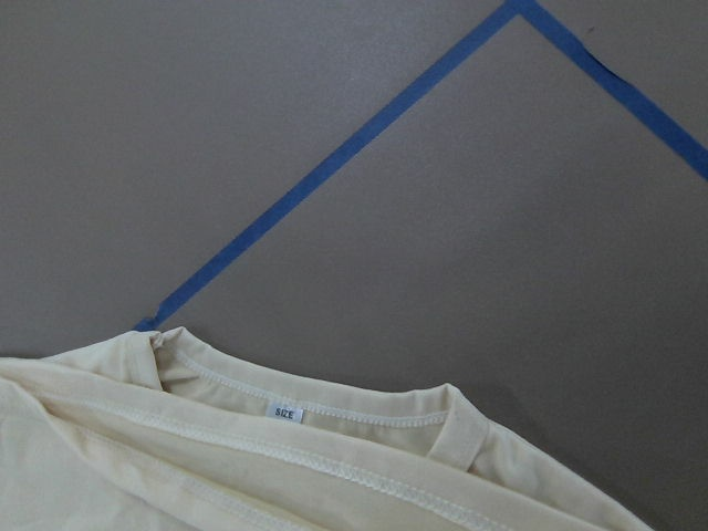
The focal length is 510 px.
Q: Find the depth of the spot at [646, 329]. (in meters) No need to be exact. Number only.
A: 0.22
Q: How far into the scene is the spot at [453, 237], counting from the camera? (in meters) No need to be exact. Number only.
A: 0.25
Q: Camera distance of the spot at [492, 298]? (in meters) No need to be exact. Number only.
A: 0.24
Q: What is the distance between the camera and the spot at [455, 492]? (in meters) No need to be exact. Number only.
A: 0.23
